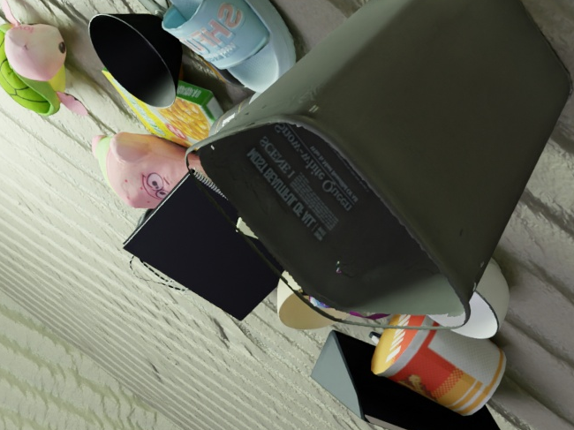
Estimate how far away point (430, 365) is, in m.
0.925
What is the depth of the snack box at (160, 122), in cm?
100.8
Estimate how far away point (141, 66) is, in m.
0.865
